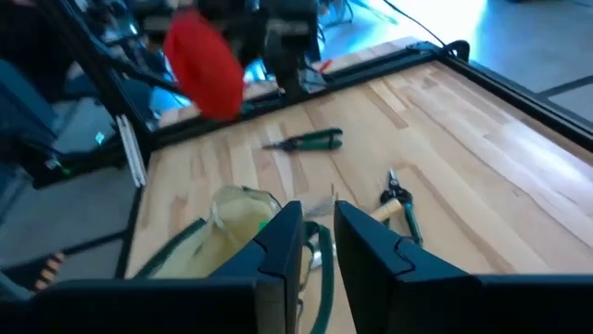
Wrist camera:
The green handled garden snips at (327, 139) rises 1.6 cm from the table.
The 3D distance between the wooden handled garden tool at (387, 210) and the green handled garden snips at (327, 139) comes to 22.1 cm.
